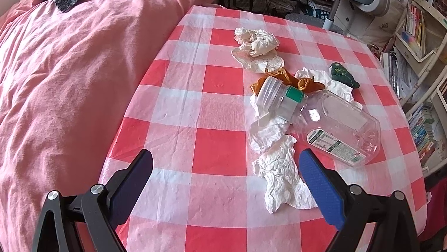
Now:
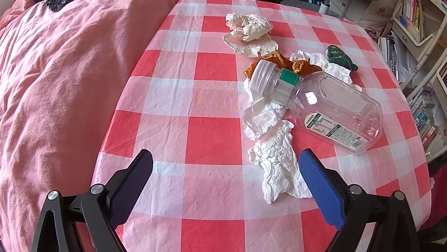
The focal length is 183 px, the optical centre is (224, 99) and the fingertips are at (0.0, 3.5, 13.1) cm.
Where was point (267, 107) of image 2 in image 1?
[272, 122]
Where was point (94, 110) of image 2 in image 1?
[103, 116]
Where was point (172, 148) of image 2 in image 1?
[180, 157]
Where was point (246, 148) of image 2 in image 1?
[251, 160]
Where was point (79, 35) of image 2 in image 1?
[89, 39]
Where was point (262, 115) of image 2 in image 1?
[267, 129]
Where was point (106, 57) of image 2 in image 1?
[116, 64]
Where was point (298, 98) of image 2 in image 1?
[302, 114]
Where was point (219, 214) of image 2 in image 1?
[223, 222]
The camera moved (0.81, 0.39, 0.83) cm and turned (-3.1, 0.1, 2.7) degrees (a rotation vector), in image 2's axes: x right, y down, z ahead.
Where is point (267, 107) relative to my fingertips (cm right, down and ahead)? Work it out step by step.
Same point in image 1: (272, 122)
Lens distortion: small
With the camera's turn undone = (272, 122) rotated by (3.1, -0.1, -2.7) degrees = (272, 110)
Parallax in x = 272 − 267 = 5 px, too small to triangulate
Depth ≈ 19.6 cm
Right of the camera = (x − centre x) × depth / focal length = (267 − 224) × 19.6 / 183 = 4.6 cm
Down from the camera = (y − centre y) × depth / focal length = (107 − 99) × 19.6 / 183 = 0.9 cm
From the fingertips = (right, down, depth) − fingertips = (4.6, 0.9, 19.6) − (0.0, 3.5, 13.1) = (4.6, -2.6, 6.5) cm
If I closed now, would that point be between the fingertips? no
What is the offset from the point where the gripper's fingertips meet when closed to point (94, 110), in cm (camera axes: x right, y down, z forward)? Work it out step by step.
Same point in image 1: (103, 116)
Lens distortion: too large to triangulate
Depth ≈ 17.7 cm
Right of the camera ≈ -15.4 cm
Down from the camera ≈ 1.3 cm
From the fingertips = (right, down, depth) − fingertips = (-15.4, 1.3, 17.7) − (0.0, 3.5, 13.1) = (-15.4, -2.2, 4.6) cm
If I closed now, would that point be between the fingertips? no
